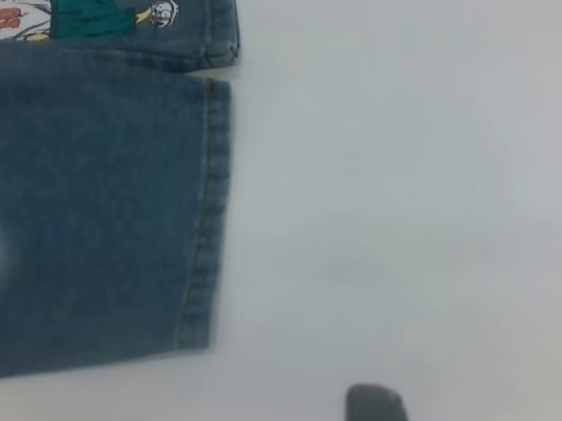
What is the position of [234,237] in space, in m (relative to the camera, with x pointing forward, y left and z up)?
(0.477, 0.026, -0.015)

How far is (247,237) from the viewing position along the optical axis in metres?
0.477

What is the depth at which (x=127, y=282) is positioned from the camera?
0.462m

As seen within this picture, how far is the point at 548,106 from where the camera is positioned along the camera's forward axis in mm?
523

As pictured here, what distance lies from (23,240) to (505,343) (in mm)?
268

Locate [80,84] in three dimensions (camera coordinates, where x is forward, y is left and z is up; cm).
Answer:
(53.7, 12.7, 8.0)

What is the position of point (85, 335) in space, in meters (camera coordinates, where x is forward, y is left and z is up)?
(0.444, 0.103, -0.066)

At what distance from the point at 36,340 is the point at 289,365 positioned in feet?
0.436

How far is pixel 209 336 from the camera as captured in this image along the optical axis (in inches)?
17.41

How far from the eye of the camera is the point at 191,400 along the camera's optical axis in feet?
1.393

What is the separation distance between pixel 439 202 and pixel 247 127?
0.126m

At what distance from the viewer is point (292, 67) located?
54.8 cm

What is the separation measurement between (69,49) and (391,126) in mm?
216

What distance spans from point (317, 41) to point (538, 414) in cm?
27.4

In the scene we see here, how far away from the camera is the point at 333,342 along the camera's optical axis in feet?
1.445

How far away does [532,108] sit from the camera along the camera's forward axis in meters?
0.523

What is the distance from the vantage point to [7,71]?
54.1 cm

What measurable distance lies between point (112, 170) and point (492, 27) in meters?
0.264
